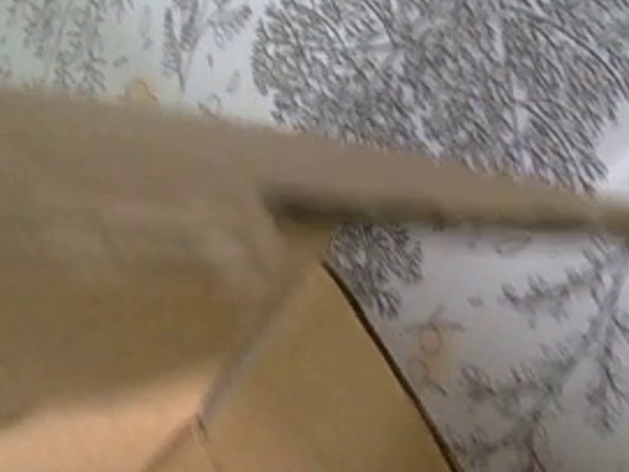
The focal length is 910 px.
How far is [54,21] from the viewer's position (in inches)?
12.68

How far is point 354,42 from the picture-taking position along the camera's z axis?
224mm

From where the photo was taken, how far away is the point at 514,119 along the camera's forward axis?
0.634 ft

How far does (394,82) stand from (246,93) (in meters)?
0.053

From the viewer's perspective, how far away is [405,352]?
0.220m

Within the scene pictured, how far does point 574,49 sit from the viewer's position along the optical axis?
0.182 m

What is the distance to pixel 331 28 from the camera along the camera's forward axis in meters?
0.229

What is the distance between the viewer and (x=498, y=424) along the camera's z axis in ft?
0.662

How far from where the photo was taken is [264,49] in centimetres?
24.7

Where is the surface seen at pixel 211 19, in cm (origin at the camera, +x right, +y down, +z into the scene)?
(-2.8, -6.0, 26.2)

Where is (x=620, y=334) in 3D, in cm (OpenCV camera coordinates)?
(6.2, 2.0, 17.8)

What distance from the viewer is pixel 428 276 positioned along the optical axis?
21.3cm

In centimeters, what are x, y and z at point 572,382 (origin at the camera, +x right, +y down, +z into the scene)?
(5.5, 3.1, 18.7)
